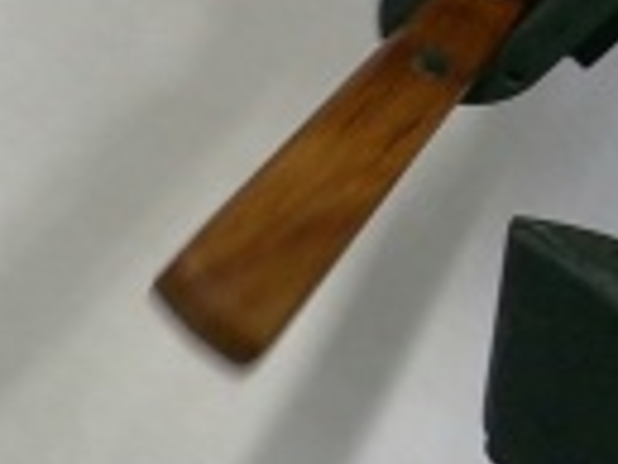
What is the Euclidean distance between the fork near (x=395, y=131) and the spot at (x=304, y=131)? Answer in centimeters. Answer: 1.3cm
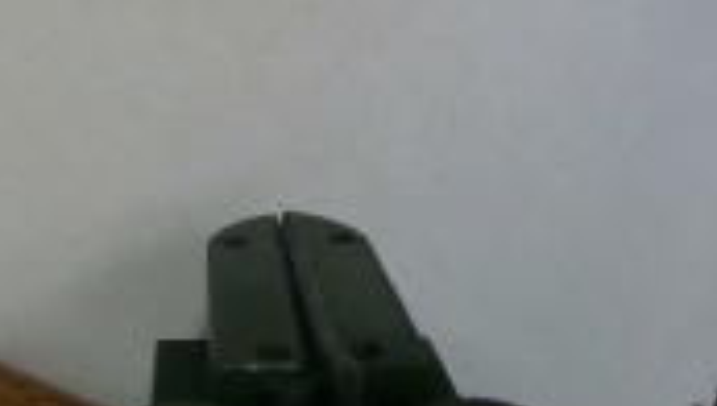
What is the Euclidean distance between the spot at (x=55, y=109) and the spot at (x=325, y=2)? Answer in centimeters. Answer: 4.2cm
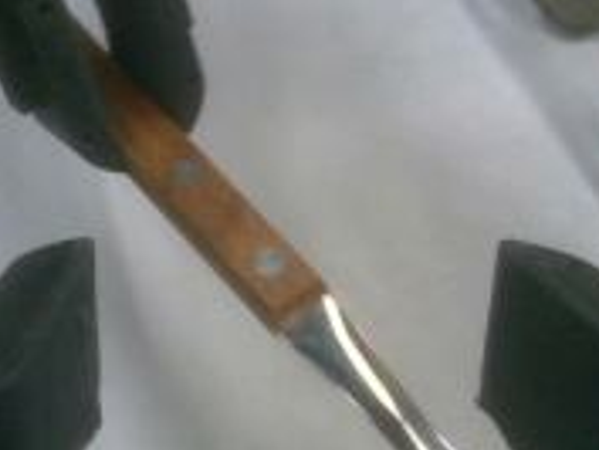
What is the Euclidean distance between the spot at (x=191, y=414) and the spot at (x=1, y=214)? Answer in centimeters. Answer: 7.9cm
